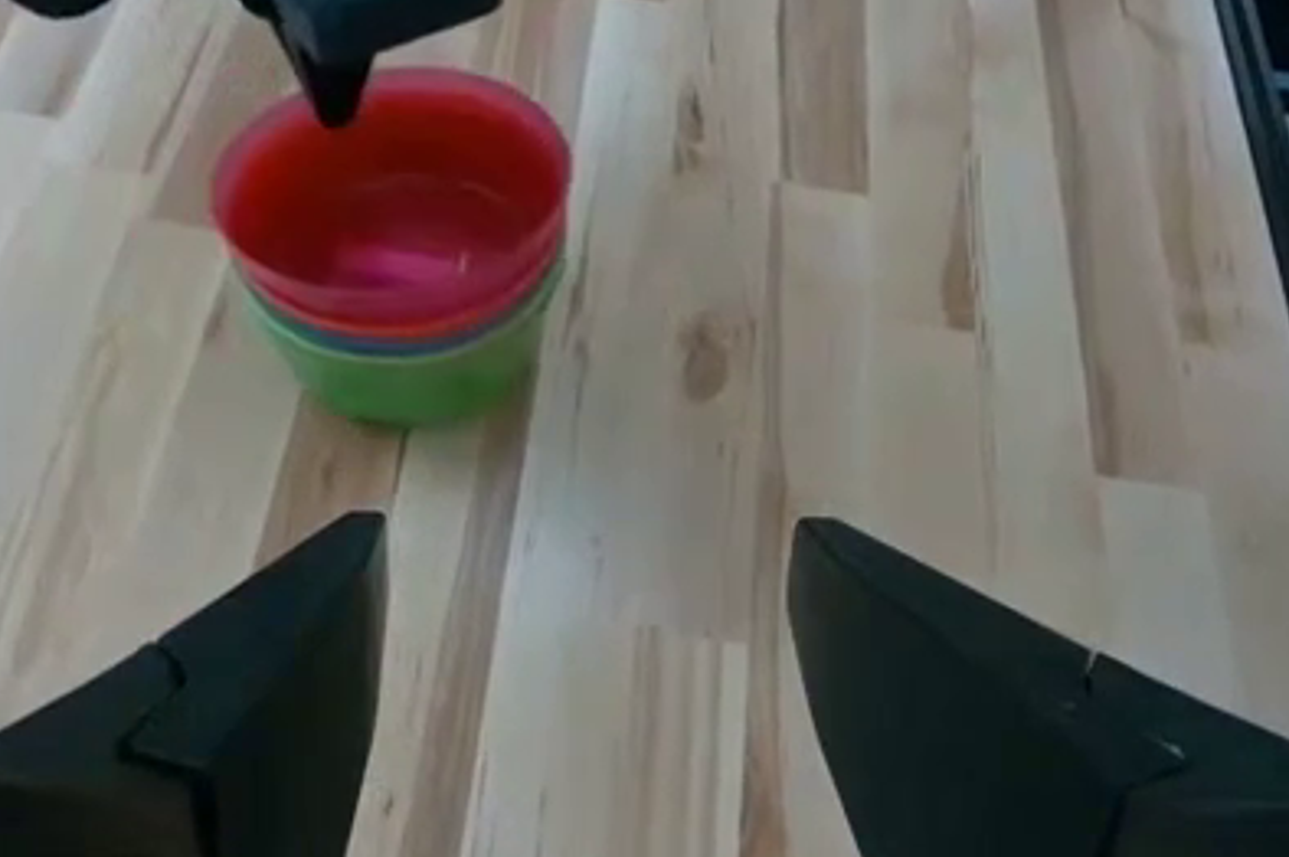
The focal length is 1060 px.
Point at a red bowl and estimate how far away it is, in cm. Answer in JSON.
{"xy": [390, 214], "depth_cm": 39.6}
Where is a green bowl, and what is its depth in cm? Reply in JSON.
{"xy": [390, 390], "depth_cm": 37.6}
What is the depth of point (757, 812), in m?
0.34
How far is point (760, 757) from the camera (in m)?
0.35
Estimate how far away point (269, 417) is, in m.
0.40
